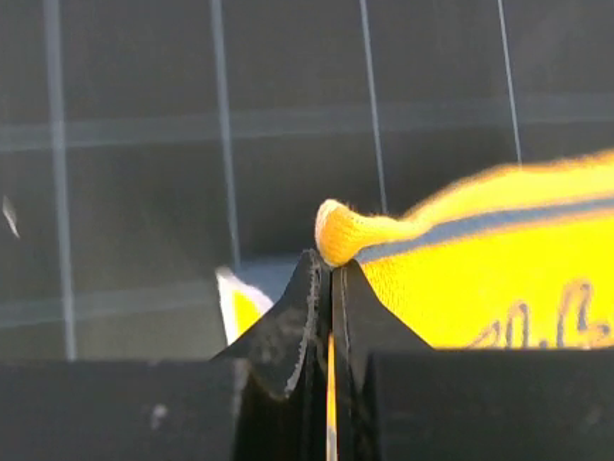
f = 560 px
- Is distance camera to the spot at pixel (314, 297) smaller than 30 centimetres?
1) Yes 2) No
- 1
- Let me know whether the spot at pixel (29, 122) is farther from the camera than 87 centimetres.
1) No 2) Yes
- 1
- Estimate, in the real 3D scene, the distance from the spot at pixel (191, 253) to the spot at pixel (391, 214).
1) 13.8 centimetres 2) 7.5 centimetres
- 1
